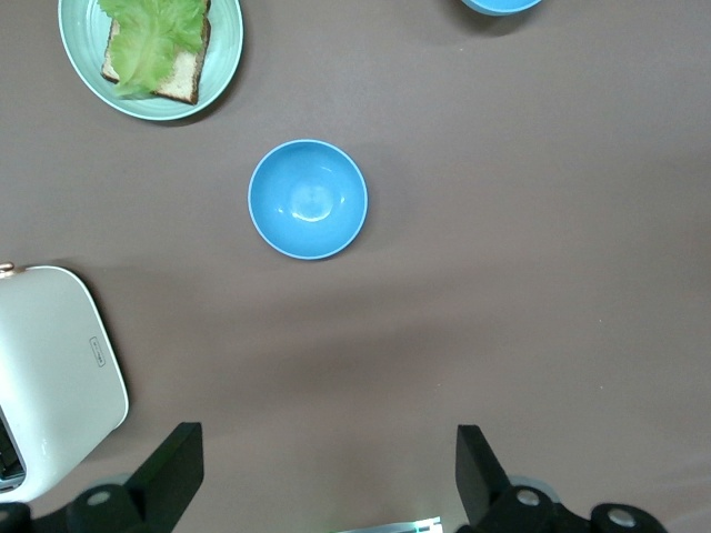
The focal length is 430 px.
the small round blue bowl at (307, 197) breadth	5.4 inches
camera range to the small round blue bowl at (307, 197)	20.6 inches
